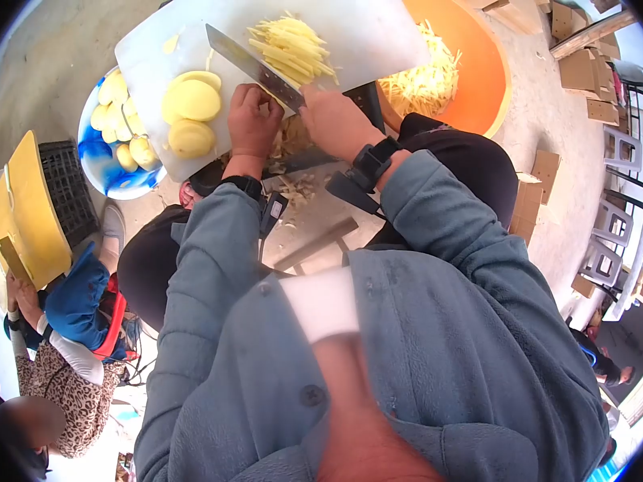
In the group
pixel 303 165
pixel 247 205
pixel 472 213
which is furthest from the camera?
pixel 303 165

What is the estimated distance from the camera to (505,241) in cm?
20.9

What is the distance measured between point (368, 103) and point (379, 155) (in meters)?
0.211

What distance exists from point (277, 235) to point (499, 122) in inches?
29.76

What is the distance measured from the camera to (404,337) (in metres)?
0.151

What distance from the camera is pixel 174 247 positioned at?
271mm

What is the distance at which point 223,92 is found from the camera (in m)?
0.332

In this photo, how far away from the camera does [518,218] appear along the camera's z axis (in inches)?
27.16

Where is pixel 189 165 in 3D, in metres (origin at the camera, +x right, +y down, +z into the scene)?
(-0.229, -0.128, 0.368)

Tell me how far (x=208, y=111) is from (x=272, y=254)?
1.624 ft

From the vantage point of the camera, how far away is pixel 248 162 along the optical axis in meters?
0.334

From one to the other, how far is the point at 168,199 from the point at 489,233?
777mm

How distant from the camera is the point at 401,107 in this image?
631 mm

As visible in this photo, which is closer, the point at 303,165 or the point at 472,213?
the point at 472,213

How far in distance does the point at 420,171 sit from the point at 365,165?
0.205 ft

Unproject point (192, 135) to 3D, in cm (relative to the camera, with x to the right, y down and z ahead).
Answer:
(-21.4, -17.3, 34.1)

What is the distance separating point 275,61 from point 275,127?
0.419 feet

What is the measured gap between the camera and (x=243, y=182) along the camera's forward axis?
12.42 inches

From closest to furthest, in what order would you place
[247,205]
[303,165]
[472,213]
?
[472,213], [247,205], [303,165]

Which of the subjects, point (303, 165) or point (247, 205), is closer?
point (247, 205)

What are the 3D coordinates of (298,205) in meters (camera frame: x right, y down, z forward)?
(-0.068, -0.104, 0.714)

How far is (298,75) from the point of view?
0.341 meters

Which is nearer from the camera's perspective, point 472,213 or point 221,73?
point 472,213
